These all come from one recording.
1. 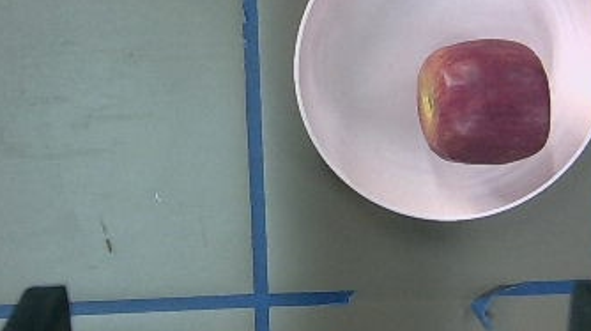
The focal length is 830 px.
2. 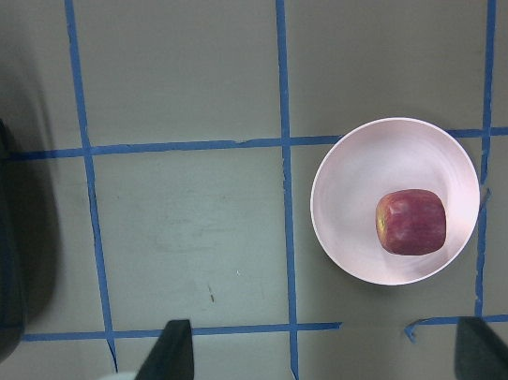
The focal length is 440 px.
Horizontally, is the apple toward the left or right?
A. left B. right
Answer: B
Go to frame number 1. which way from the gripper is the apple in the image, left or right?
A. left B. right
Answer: B
